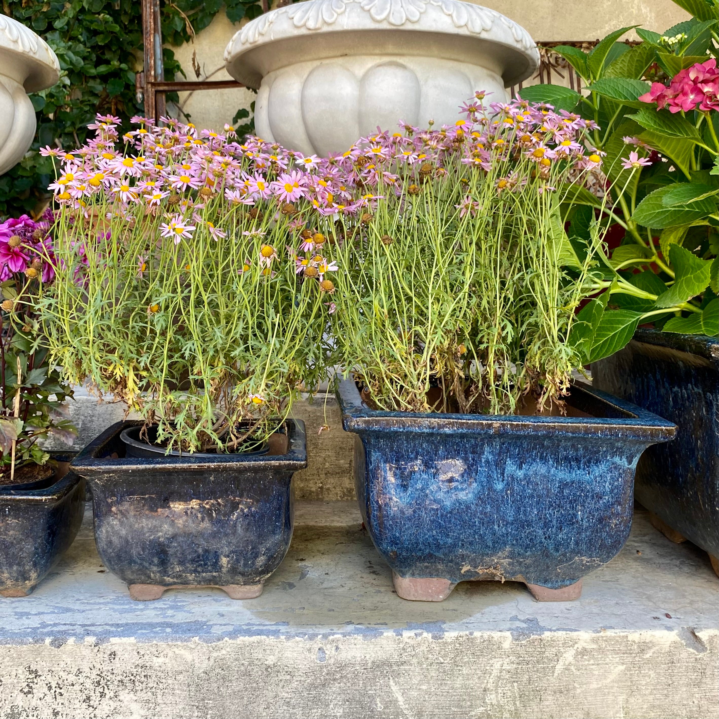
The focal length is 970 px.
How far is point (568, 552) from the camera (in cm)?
104.3
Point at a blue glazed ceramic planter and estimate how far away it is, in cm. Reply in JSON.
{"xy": [499, 492], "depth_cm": 103.4}
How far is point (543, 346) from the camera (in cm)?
107.6
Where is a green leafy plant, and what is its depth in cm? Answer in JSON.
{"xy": [185, 282], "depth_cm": 108.8}
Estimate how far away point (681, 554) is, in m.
1.20
